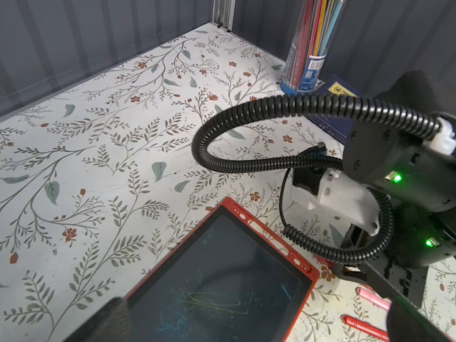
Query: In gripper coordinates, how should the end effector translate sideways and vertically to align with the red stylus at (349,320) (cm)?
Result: Right: 10.0 cm and down: 18.3 cm.
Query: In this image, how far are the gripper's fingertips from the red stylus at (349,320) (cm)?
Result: Roughly 23.9 cm.
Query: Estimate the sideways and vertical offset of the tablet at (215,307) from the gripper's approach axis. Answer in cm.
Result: Left: 4.0 cm and down: 15.4 cm.
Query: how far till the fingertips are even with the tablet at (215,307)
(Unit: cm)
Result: Roughly 11.2 cm.
